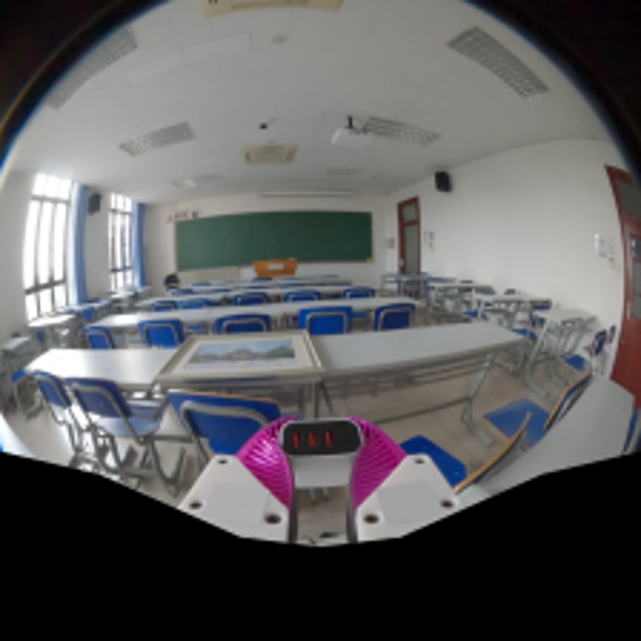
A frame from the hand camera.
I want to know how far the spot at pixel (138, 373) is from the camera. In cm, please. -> Somewhere near 79.1 centimeters.
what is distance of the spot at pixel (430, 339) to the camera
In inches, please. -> Depth: 45.0 inches.
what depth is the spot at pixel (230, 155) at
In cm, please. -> Its depth is about 346.8 centimeters.
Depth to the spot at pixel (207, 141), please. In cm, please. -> That's 273.0 centimeters.
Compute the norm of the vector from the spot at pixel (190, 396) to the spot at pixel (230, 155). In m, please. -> My estimate is 4.355 meters.
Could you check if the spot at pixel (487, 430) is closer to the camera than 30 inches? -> no
